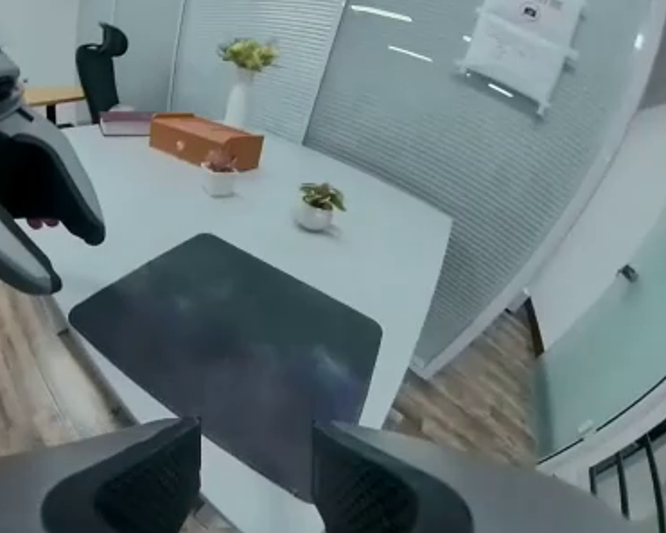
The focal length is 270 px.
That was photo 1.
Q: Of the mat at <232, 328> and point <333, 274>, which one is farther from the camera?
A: Point <333, 274>.
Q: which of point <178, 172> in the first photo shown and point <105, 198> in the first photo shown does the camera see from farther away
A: Point <178, 172> in the first photo shown.
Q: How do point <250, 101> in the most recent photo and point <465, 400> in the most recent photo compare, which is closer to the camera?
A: Point <250, 101> in the most recent photo.
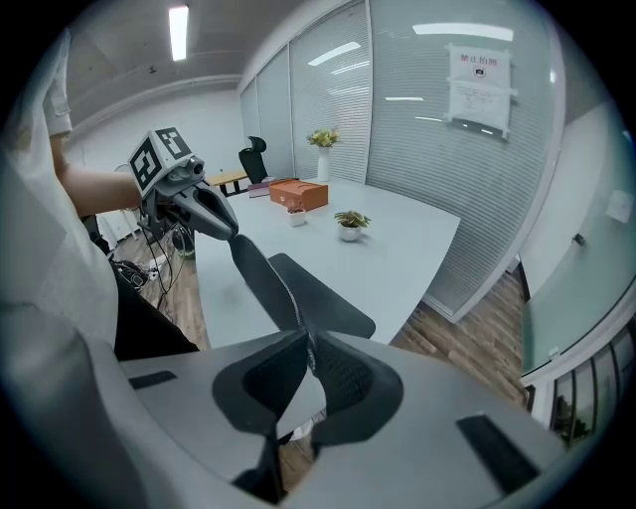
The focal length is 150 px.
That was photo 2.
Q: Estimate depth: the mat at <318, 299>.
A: 0.248 m.
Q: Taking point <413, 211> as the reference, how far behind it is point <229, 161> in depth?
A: 2.117 m.
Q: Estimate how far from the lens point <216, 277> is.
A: 0.288 m.
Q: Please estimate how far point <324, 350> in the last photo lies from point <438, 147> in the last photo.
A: 1.106 m.
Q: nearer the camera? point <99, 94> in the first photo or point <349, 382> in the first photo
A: Point <349, 382> in the first photo.
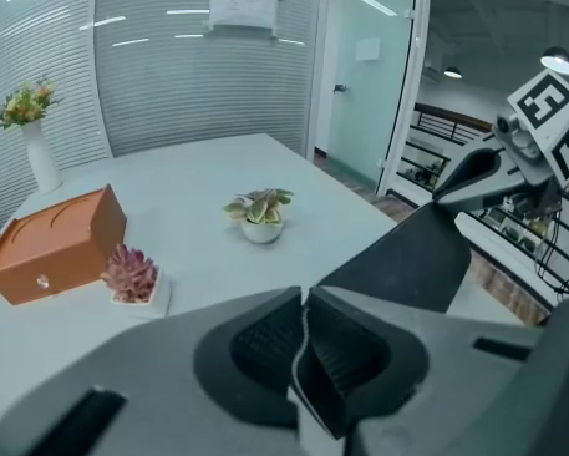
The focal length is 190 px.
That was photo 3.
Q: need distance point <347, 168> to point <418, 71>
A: 1.310 m.
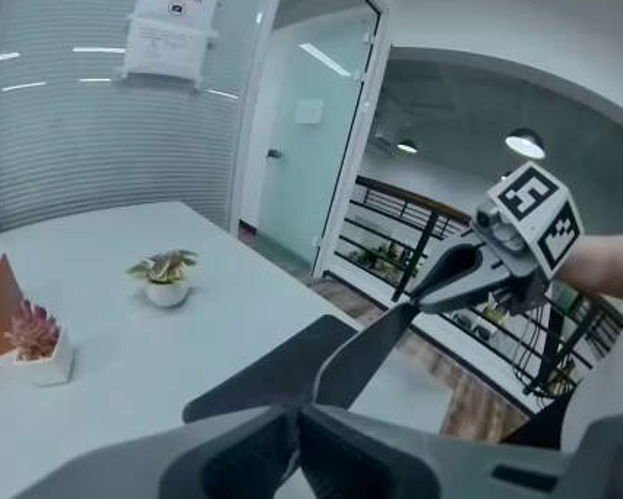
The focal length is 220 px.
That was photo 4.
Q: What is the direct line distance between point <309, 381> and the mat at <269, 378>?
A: 0.045 m.
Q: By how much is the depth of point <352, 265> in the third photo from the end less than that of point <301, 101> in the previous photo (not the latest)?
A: 0.613 m.
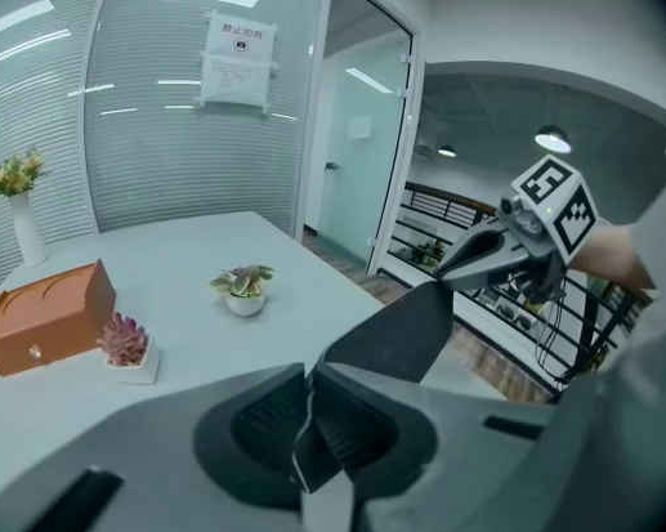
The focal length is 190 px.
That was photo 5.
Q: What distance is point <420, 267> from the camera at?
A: 2.056 m.
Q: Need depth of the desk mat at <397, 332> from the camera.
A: 0.157 m.
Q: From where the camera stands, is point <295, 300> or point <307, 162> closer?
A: Point <295, 300>.
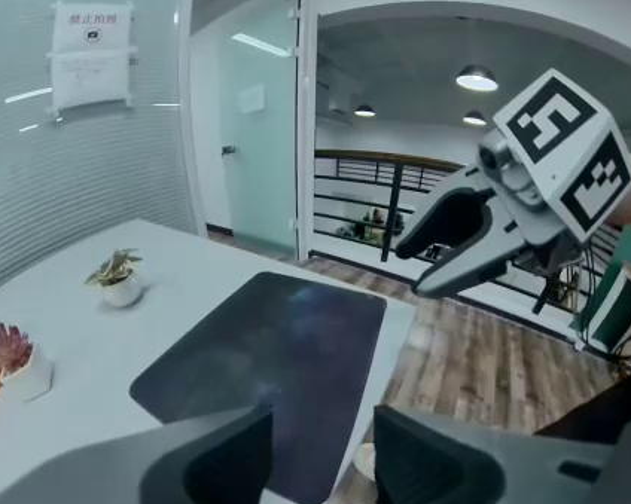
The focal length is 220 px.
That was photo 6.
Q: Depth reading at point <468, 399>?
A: 0.781 m.
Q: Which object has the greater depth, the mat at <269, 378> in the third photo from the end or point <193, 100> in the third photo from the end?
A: Point <193, 100> in the third photo from the end.
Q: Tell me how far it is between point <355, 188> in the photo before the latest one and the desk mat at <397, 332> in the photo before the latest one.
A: 2.046 m.
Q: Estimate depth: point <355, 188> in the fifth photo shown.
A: 1.995 m.
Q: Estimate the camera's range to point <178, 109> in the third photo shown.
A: 0.713 m.
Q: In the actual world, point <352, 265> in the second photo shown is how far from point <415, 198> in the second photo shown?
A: 0.901 m.
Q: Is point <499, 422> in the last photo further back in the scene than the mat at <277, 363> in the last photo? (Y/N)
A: Y.
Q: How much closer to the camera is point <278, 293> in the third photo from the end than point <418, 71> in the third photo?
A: 0.633 m.
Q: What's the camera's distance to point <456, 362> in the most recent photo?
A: 0.993 m.
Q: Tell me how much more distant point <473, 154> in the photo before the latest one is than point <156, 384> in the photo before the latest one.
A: 3.650 m.
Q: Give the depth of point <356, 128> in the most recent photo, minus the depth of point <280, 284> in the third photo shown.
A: 4.907 m.
